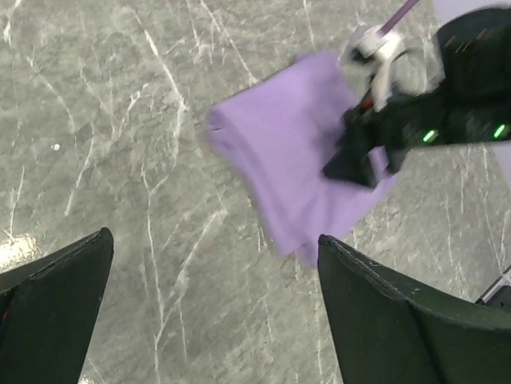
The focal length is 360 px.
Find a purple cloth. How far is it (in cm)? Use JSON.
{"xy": [277, 131], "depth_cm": 46.2}
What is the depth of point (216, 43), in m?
0.45
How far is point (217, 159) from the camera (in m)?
0.42
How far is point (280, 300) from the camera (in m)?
0.42
